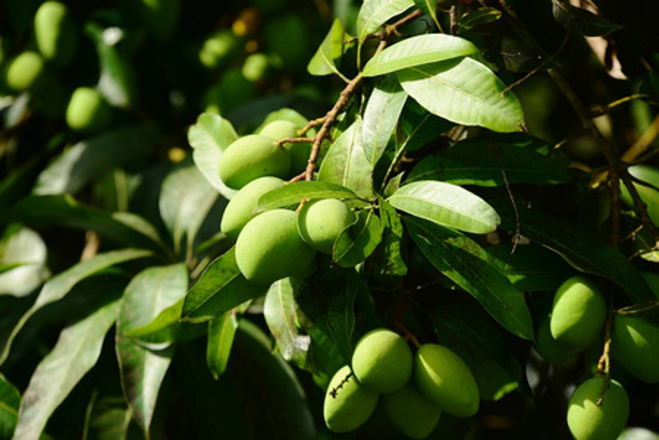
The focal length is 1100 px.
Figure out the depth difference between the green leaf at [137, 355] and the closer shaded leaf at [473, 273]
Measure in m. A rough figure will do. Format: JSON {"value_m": 0.24}
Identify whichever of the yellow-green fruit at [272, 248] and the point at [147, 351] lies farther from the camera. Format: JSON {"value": "point at [147, 351]"}
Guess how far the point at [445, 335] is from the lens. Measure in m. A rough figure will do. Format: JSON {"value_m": 1.09}
